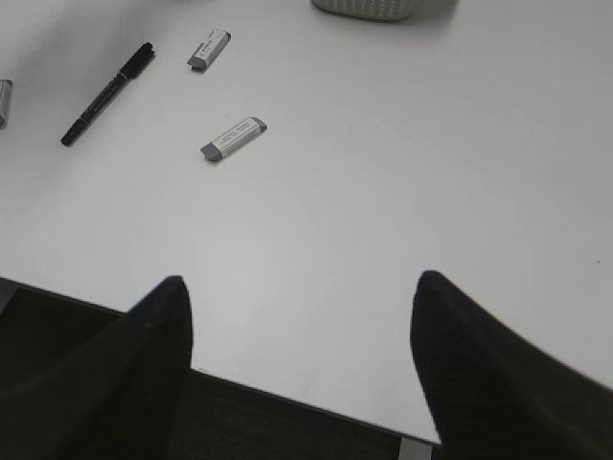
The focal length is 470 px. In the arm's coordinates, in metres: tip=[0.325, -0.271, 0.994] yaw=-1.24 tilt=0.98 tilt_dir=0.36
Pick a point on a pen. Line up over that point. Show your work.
Pen: at (106, 93)
Going straight down, the gripper lands at: (317, 427)
Error right in the picture ~ -0.190 m
Error up in the picture ~ 0.296 m
Picture right, in the arm's axes = (cos(yaw), sin(yaw)) = (cos(-1.24), sin(-1.24)) = (0.325, -0.946)
Picture up, in the arm's axes = (-sin(yaw), cos(yaw)) = (0.946, 0.325)
Move = error right * picture right + error up * picture up = -0.190 * (0.325, -0.946) + 0.296 * (0.946, 0.325) = (0.218, 0.276) m
Goal = tip + move = (0.325, -0.271) + (0.218, 0.276) = (0.543, 0.005) m
Length of the move = sqrt(0.218**2 + 0.276**2) = 0.352 m
Lined up to begin with (within 0.02 m)? 0.352 >= 0.02, so no
